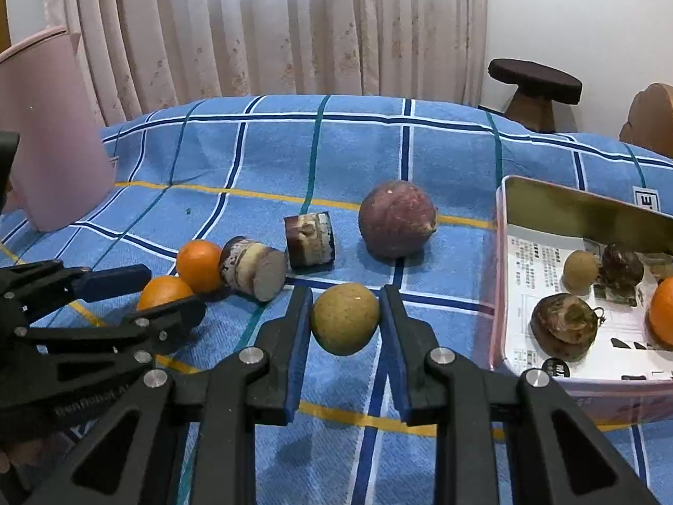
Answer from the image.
Operator: Disregarding distance from the camera, which is smaller: the small tan round fruit at <345, 312> or the purple round fruit at <397, 216>?
Robot: the small tan round fruit
Operator: To land on the small tan round fruit at <345, 312>, should the purple round fruit at <397, 216> move up or down on screen?
Robot: down
Operator: If the small tan round fruit at <345, 312> is the reference, is the purple round fruit at <397, 216> farther from the camera or closer?
Robot: farther
